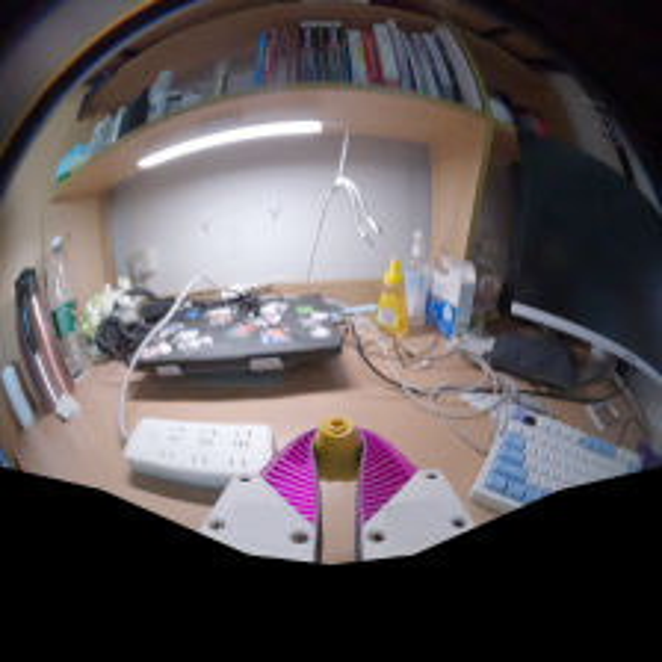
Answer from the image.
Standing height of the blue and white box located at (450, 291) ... 141 millimetres
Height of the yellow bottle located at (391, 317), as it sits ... 127 millimetres
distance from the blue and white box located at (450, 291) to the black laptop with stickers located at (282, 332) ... 330 millimetres
